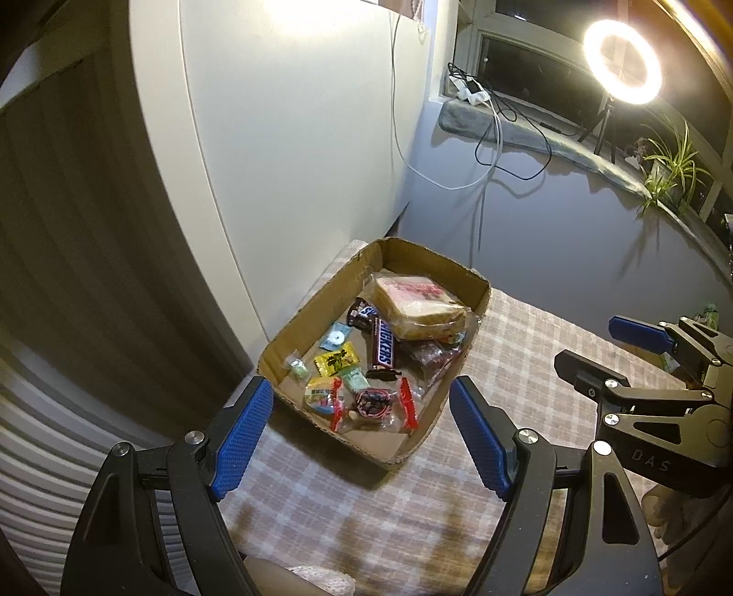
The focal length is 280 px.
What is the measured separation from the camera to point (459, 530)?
204 mm

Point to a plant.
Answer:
[674,165]

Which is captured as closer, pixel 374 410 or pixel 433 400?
pixel 374 410

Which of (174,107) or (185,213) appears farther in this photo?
(185,213)

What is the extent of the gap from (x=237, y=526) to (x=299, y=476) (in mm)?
93

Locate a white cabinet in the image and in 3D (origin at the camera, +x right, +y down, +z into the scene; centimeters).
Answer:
(298, 138), at (-6.4, -16.9, 24.8)

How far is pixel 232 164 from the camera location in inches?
7.43

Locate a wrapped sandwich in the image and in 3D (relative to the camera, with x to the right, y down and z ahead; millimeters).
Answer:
[415, 307], at (56, 4, 289)

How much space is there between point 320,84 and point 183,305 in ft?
1.044

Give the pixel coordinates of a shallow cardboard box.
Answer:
(426, 415)

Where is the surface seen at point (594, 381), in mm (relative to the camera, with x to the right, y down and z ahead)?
(120, 40, 104)

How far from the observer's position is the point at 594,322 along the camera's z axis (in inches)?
28.77

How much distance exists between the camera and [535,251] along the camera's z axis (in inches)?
27.79

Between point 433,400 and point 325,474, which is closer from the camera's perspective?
point 325,474

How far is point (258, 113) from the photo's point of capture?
184 mm

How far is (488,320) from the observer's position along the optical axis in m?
0.375

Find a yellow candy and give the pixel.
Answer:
(337,359)

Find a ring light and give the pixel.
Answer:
(622, 64)

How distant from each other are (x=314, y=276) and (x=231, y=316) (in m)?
0.180

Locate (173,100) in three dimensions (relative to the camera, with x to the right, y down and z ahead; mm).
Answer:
(-115, -124, 108)

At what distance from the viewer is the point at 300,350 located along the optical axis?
0.318 m

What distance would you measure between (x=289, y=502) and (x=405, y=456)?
130 millimetres

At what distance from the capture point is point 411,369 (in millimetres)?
322
